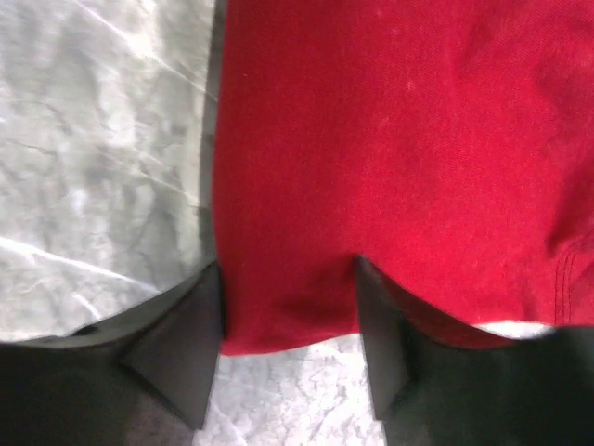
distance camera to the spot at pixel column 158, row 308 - 9.1 cm
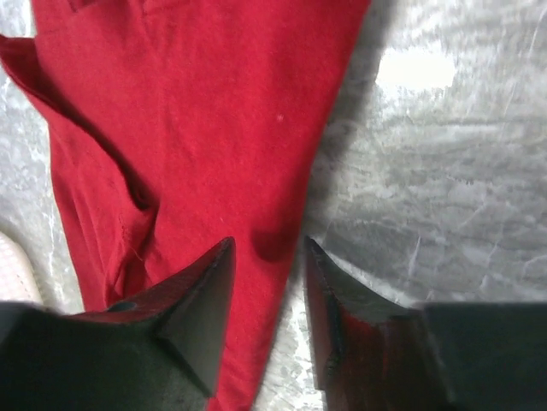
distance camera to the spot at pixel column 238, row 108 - 13.8 cm
